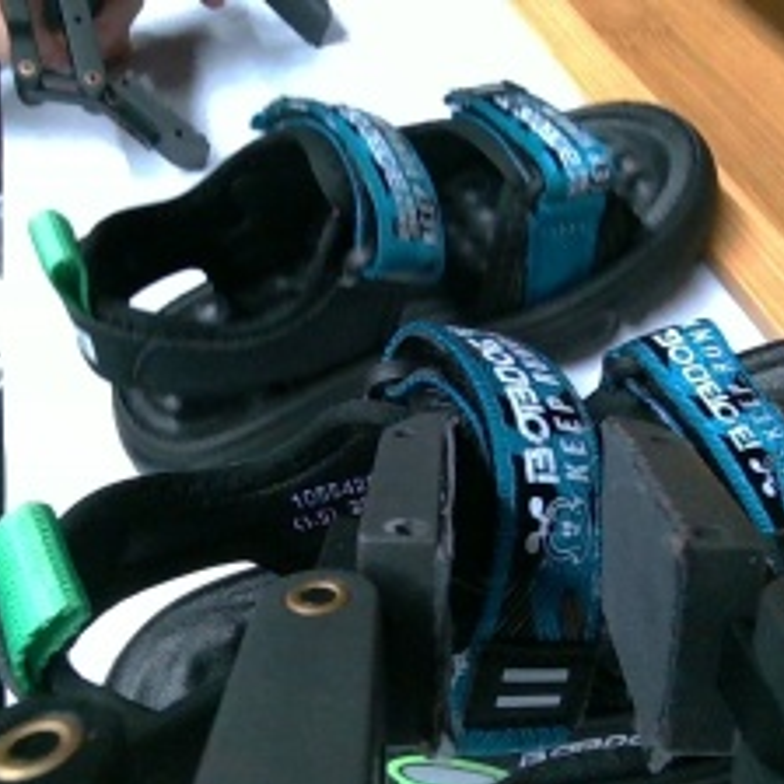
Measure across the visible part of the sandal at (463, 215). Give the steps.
Physical size ≈ 17.1 cm
Edge pixels: (80, 337), (701, 141)
Size in pixels = √((701 − 80)² + (337 − 141)²) = 651 px
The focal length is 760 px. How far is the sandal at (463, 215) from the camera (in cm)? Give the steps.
Distance from the camera = focal length × physical size / size in pixels = 760 × 17.1 / 651 = 20.0 cm
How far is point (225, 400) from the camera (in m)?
0.205
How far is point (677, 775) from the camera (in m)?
0.118
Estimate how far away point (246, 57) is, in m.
0.363
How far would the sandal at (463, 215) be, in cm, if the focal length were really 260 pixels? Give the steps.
Distance from the camera = focal length × physical size / size in pixels = 260 × 17.1 / 651 = 6.8 cm
